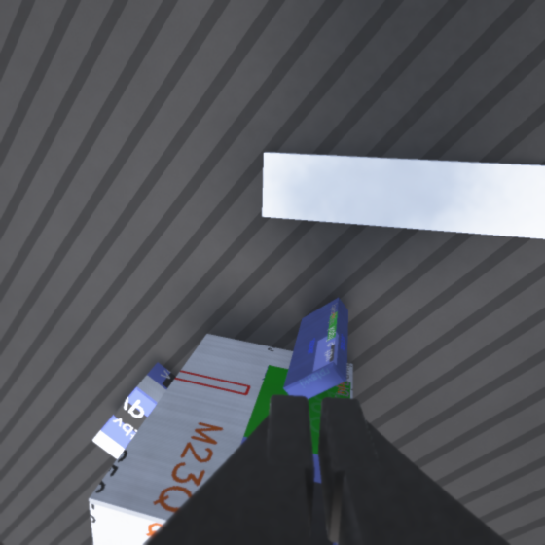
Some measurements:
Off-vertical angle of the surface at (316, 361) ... 0 degrees
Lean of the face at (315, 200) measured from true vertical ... 90 degrees
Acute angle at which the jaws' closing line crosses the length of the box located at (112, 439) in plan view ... 53 degrees
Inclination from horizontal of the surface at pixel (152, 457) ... 90 degrees
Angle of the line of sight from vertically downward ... 24 degrees
